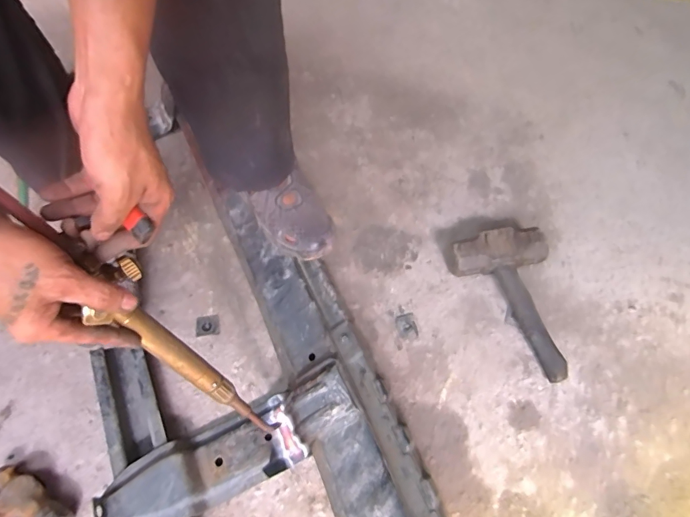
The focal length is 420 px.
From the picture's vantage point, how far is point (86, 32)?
28.3cm

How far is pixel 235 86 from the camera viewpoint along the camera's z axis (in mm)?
432

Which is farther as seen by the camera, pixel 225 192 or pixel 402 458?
pixel 225 192

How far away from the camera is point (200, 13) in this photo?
37.3 centimetres

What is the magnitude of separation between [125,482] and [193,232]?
39.9cm

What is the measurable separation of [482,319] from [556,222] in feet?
0.801

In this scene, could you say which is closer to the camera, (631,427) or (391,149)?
(631,427)

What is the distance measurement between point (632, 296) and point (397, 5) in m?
0.895

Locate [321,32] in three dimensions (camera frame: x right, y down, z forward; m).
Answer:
(-0.059, -0.555, 1.037)

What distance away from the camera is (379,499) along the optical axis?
1.587ft

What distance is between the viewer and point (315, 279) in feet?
2.105

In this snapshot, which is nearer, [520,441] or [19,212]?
[19,212]

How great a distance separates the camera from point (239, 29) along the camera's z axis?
0.388 m

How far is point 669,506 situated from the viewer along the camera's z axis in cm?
56.6

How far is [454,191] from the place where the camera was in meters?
0.810

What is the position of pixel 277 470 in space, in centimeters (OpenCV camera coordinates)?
(-9.2, 28.6, 57.0)

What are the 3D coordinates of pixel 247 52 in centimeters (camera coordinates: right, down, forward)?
(-9.3, -19.8, 40.6)

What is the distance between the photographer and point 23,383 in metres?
0.625

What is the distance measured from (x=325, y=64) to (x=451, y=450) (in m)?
0.839

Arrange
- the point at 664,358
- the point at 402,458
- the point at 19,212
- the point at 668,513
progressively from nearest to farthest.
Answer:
1. the point at 19,212
2. the point at 402,458
3. the point at 668,513
4. the point at 664,358

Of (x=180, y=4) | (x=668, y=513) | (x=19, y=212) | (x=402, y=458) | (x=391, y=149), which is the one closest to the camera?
(x=19, y=212)

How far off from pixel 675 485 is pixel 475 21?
3.406ft

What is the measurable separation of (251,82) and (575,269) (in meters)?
0.608
